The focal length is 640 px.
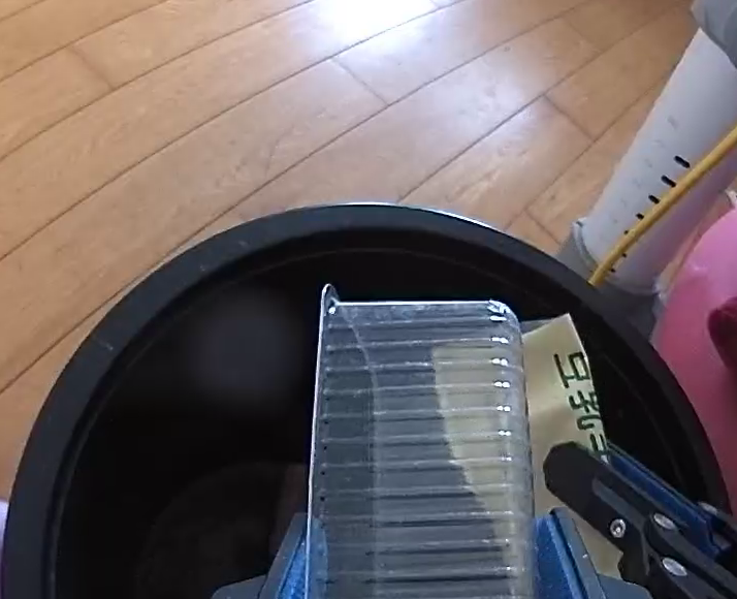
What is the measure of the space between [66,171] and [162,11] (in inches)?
13.30

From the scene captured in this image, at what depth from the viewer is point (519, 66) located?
1.10 m

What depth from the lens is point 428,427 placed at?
0.13m

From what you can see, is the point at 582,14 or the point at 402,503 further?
the point at 582,14

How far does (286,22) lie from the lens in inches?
37.29

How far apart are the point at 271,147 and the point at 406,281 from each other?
2.012 ft

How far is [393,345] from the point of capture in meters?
0.14

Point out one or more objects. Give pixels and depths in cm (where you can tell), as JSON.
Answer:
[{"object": "black round bin", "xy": [37, 477], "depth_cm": 15.7}, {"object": "clear ribbed plastic tray", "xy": [419, 518]}]

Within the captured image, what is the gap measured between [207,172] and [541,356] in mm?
635

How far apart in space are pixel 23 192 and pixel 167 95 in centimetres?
23.6

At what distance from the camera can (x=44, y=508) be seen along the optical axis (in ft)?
0.50

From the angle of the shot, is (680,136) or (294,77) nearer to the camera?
(680,136)

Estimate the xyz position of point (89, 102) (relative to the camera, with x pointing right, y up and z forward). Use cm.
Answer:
(-36.7, 26.6, 76.0)

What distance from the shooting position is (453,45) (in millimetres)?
1059

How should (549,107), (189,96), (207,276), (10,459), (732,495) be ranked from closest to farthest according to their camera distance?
(207,276) < (732,495) < (10,459) < (189,96) < (549,107)

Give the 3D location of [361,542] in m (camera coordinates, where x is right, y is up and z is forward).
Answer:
(-0.002, -0.047, 0.117)

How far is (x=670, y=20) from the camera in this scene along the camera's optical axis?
1501mm

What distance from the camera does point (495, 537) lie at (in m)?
0.12
